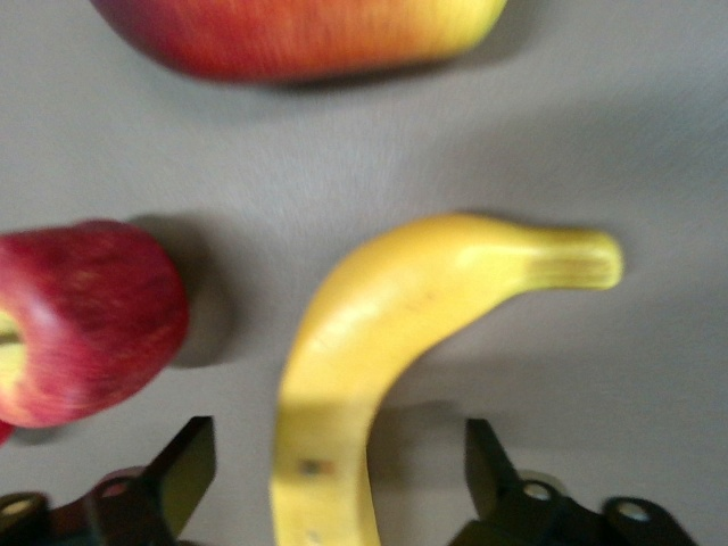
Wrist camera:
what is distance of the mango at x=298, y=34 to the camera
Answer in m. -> 0.108 m
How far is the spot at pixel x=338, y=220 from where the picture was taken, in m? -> 0.161 m
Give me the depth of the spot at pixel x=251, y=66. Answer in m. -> 0.118 m
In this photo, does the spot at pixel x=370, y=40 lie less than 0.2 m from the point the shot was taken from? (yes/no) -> yes
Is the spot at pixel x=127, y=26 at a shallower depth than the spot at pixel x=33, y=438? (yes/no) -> yes
